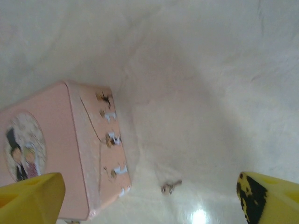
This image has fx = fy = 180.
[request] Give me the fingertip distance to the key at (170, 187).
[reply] roughly 0.179 meters
